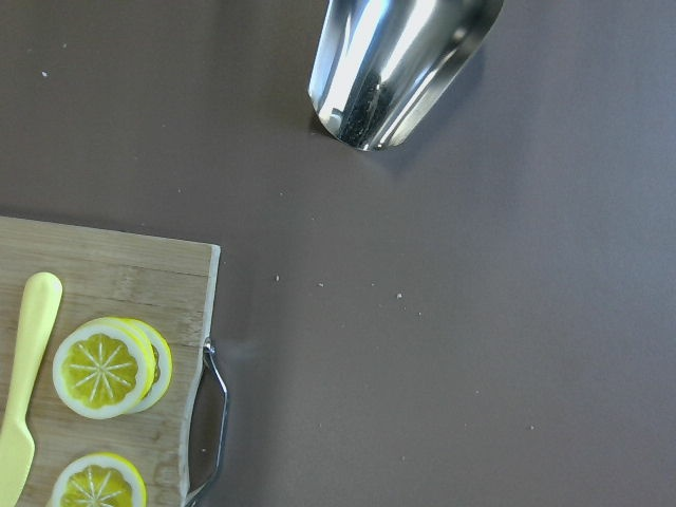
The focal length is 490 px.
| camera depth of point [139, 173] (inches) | 12.9 |
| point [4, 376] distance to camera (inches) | 12.2 |
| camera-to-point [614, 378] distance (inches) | 12.7 |
